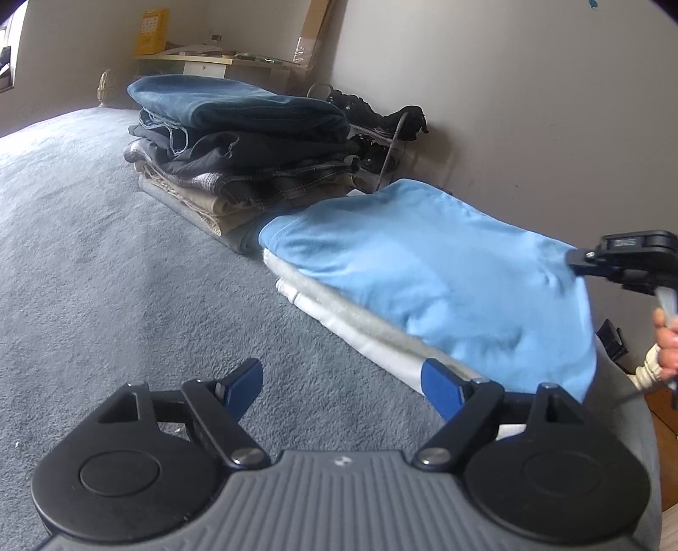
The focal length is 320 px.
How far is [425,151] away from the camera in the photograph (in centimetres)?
134.0

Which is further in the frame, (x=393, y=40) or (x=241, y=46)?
(x=241, y=46)

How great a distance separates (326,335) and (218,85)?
0.38 meters

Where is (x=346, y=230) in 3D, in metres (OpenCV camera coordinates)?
(0.005, -0.052, 0.276)

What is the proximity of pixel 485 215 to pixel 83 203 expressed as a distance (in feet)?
1.70

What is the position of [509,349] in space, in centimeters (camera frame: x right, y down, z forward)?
(11.9, 4.2, 19.8)

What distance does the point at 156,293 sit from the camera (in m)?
0.25

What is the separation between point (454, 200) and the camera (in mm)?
363

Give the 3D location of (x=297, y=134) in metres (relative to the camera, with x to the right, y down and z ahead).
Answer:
(-0.051, -0.181, 0.336)

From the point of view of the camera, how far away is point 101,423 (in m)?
0.06

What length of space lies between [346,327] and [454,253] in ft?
0.38

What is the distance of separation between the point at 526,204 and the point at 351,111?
888 mm

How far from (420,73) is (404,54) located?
0.396 ft

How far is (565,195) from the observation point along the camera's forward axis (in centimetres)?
113.4

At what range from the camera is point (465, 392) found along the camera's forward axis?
0.10 m

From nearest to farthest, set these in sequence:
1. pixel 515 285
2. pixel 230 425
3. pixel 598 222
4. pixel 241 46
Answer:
pixel 230 425 → pixel 515 285 → pixel 598 222 → pixel 241 46

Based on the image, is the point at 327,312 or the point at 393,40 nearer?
the point at 327,312

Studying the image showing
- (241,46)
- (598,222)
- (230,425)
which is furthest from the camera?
(241,46)

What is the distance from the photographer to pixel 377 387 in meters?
0.25

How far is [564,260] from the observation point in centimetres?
28.6

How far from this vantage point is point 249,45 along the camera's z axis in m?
1.30

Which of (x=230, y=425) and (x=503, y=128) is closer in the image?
(x=230, y=425)

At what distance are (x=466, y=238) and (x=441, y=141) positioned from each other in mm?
1208
